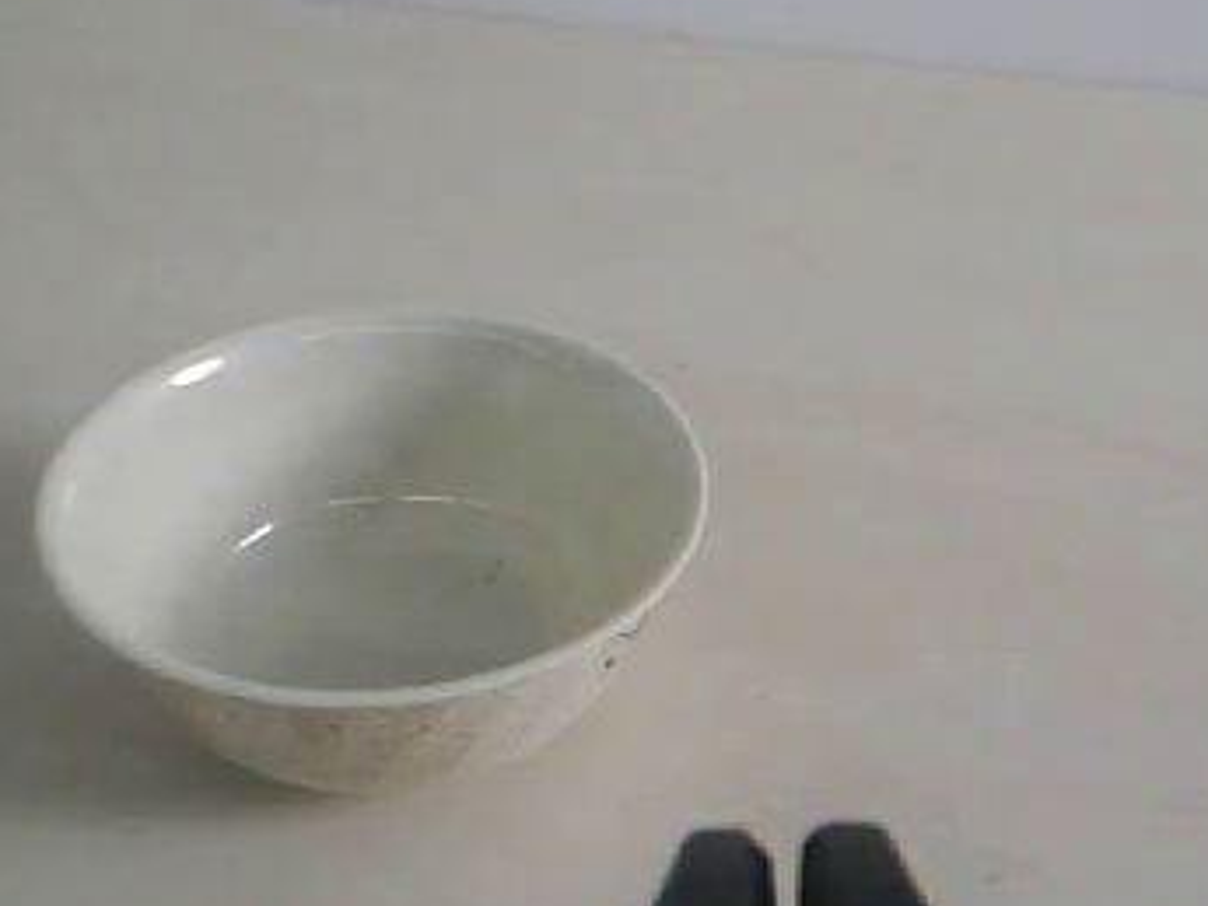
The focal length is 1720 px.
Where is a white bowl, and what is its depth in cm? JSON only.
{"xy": [376, 543], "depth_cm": 39.9}
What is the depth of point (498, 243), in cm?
53.7
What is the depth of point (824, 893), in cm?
10.5
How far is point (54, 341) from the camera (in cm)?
47.0
